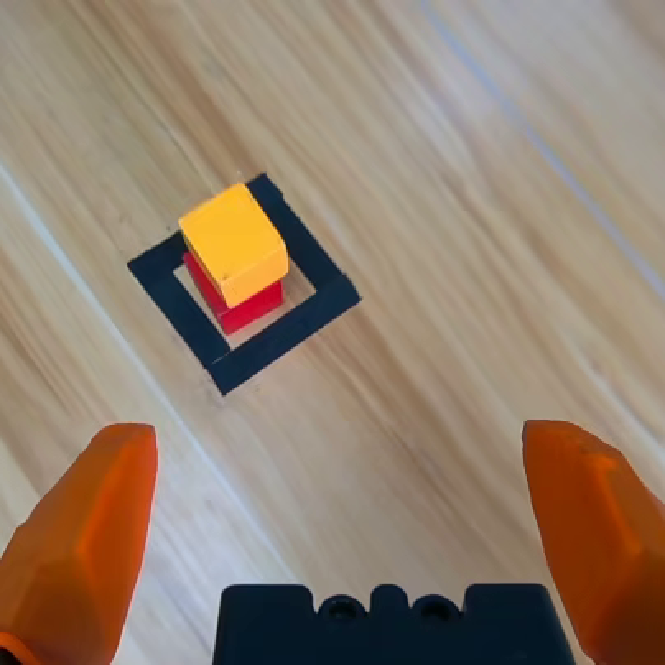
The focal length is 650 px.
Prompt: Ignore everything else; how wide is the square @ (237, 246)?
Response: 3.9 centimetres

